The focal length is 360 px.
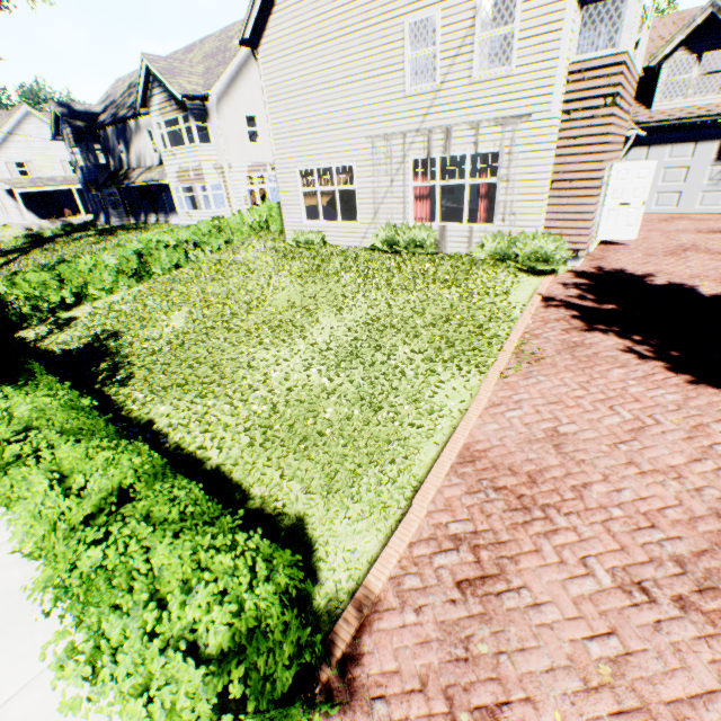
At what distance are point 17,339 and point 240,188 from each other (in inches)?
608

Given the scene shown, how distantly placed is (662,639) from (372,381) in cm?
481

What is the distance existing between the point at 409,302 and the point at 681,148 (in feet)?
48.1

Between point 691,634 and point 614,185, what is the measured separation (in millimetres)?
12047

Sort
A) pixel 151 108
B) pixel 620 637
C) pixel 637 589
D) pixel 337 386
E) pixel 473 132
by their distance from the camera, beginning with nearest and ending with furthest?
1. pixel 620 637
2. pixel 637 589
3. pixel 337 386
4. pixel 473 132
5. pixel 151 108

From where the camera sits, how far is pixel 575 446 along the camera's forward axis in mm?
5004

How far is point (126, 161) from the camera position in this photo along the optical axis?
27672 mm

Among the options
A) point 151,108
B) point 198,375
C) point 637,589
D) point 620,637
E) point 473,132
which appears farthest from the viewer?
point 151,108

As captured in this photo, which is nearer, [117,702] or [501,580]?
[117,702]

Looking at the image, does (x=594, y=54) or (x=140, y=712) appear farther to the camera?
(x=594, y=54)

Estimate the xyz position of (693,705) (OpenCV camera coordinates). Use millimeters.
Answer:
(2603, 2699, 2818)

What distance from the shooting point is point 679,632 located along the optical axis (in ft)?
10.5

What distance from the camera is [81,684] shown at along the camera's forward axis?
2.00 metres

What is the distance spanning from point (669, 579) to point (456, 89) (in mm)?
11286

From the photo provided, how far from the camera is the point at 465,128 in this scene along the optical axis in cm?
996

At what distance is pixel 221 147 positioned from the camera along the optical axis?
68.7ft

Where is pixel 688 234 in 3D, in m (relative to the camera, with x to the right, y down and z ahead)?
(11.19, -4.28, 12.29)

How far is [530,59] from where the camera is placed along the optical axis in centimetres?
855

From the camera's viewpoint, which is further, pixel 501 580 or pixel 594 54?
pixel 594 54

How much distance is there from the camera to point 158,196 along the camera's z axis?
88.8 feet

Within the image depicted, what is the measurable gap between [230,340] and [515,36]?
997 centimetres

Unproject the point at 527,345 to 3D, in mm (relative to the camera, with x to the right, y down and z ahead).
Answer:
(3328, -303, 7172)

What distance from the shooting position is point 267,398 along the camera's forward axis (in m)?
6.90
